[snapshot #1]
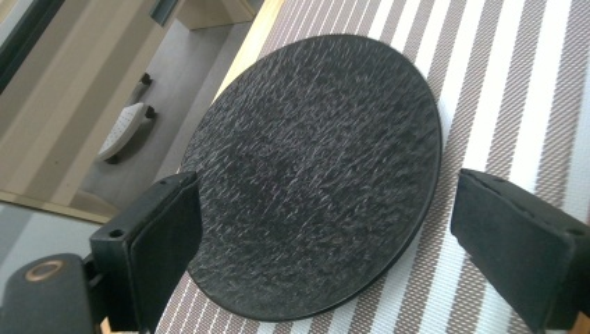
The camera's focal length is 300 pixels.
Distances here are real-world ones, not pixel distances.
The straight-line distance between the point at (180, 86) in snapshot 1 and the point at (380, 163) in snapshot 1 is 164.4 cm.
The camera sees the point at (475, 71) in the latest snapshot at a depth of 18.6 cm.
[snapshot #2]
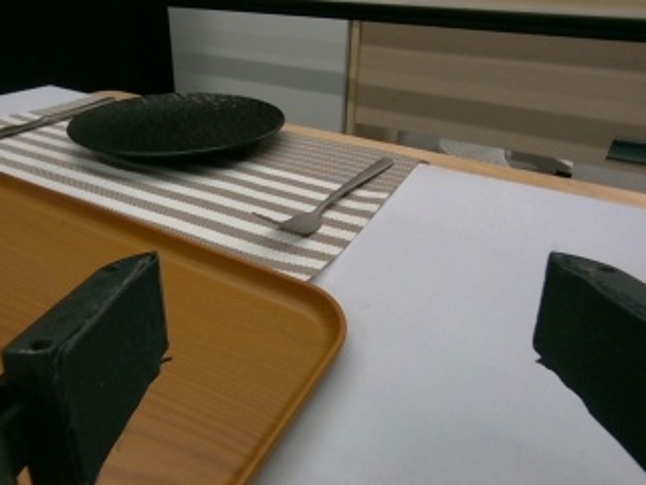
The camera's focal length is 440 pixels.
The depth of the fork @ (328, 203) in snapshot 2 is 33.0 cm.
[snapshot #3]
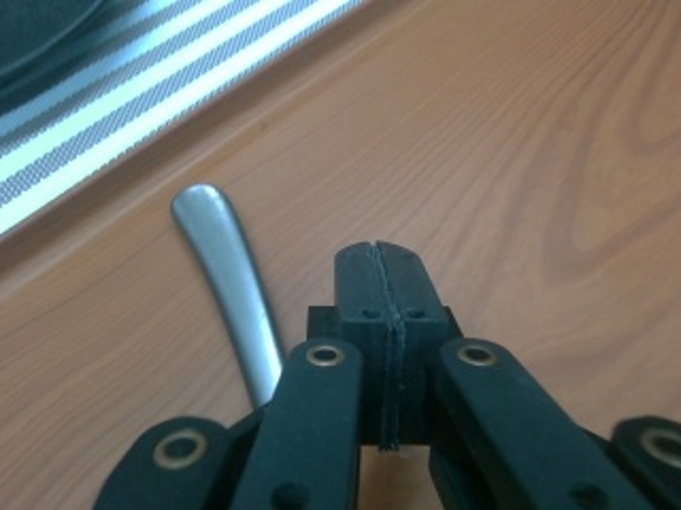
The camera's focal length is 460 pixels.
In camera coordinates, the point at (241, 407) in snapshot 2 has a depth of 17.4 cm.
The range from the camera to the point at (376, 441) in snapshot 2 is 16.7 cm.
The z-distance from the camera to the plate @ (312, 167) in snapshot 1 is 21.2 cm.
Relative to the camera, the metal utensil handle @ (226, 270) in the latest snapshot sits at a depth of 13.3 cm.
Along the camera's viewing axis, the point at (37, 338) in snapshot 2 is 6.1 cm out.
